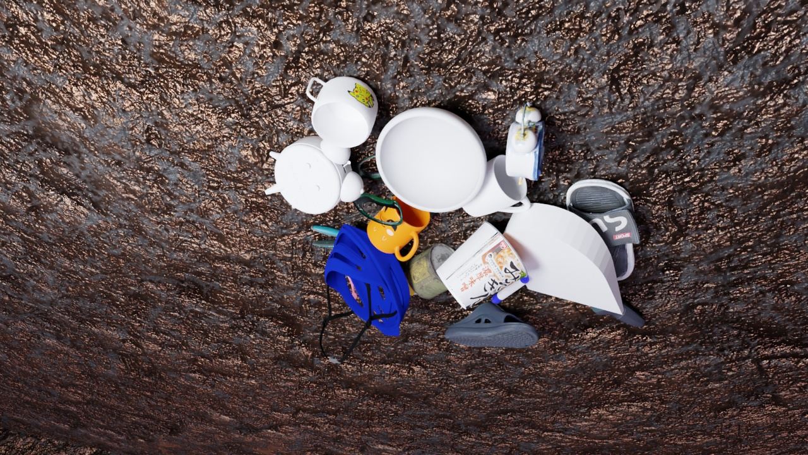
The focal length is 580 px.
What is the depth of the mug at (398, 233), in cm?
104.5
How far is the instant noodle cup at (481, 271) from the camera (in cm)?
102.5
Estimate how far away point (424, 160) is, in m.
0.880
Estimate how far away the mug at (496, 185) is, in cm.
95.6
